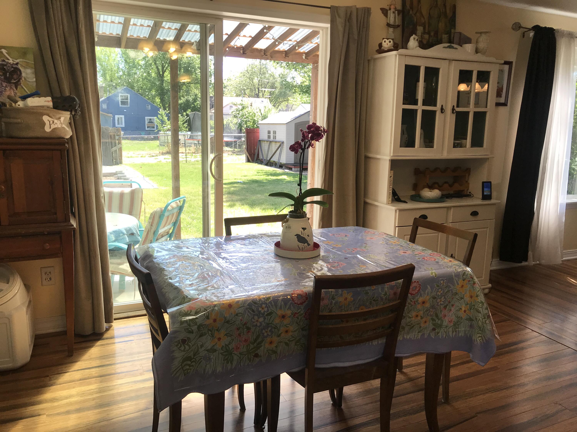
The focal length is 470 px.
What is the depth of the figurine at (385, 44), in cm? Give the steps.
Edge pixels: (375, 50), (398, 46)
Physical size ≈ 16.8 cm
Size in the image = √((398 - 375)² + (50 - 46)²) = 23 px
Distance = focal length × physical size / size in the image = 470 × 16.8 / 23 = 343.3 cm
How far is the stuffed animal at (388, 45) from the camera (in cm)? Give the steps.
Edge pixels: (375, 50), (398, 45)
Physical size ≈ 16.8 cm
Size in the image = √((398 - 375)² + (50 - 45)²) = 24 px
Distance = focal length × physical size / size in the image = 470 × 16.8 / 24 = 329.0 cm
